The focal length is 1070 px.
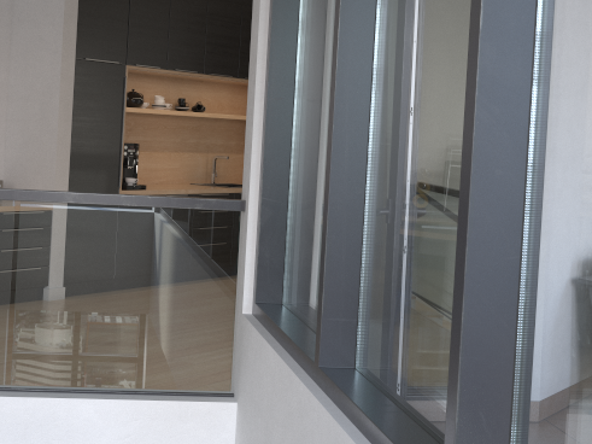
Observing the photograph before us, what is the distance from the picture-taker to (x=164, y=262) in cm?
482

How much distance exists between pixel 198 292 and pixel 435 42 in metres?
2.26

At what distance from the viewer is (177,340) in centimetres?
487

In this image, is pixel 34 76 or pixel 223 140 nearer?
pixel 34 76

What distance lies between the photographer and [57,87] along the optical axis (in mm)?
8141

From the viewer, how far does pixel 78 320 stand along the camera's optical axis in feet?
15.6

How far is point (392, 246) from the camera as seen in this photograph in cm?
324

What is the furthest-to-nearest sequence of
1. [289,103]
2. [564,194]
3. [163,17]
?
[163,17]
[289,103]
[564,194]

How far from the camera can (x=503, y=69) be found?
2.30 meters

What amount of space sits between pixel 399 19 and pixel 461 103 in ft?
2.02

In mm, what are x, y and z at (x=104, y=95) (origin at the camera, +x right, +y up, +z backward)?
(-1556, 1022, -8558)

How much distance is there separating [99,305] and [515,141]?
2861 mm

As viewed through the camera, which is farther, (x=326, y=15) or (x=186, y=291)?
(x=186, y=291)

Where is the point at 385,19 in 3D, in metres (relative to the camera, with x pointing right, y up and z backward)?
(0.28, 0.64, -3.40)

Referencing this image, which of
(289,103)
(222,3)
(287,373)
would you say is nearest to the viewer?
(287,373)

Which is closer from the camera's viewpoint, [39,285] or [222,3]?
[39,285]

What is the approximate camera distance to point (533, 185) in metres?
2.30

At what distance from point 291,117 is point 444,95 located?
6.28ft

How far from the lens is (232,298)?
16.1 ft

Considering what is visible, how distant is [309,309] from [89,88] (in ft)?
15.4

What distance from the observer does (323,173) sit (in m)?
4.14

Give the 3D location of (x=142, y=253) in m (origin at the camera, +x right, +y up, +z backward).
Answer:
(-0.69, -0.14, -4.80)

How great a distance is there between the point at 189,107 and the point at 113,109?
6.02ft
